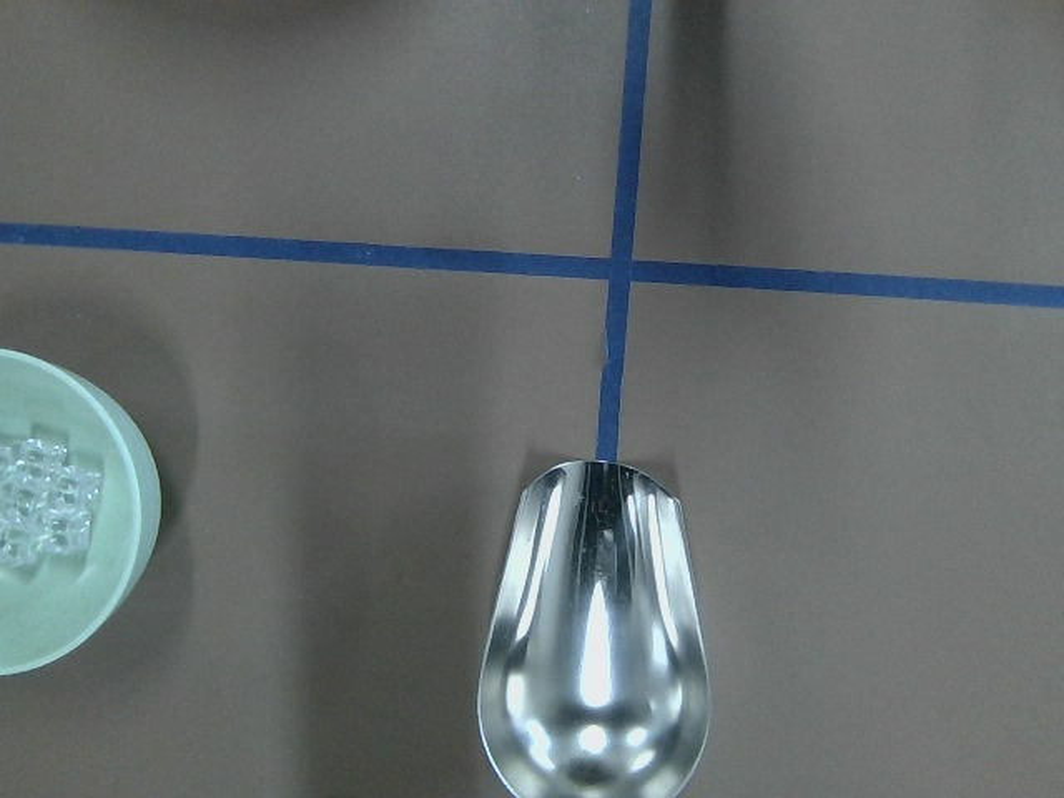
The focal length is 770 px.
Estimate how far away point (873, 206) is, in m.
0.353
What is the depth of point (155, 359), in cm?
36.9
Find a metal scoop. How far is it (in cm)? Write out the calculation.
Pixel: (589, 650)
Endpoints: (491, 629), (700, 629)
Size in pixels = 700 - 491 = 209 px
Actual size ≈ 9.3 cm
Distance = focal length * actual size / size in pixels = 770 * 9.3 / 209 = 34.3 cm
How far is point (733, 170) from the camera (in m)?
0.356
